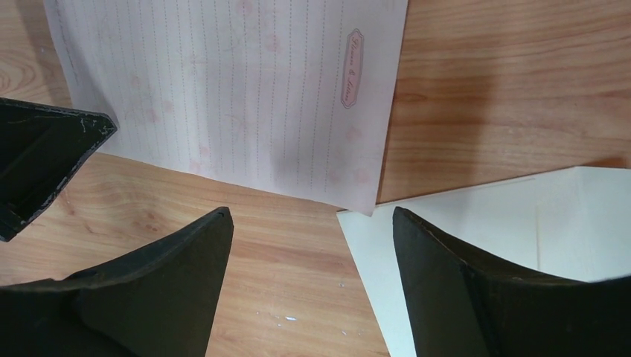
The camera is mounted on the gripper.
- the envelope at (546, 219) lateral position vs fingertips: right: 11 centimeters
- distance camera to the envelope at (546, 219): 14 centimeters
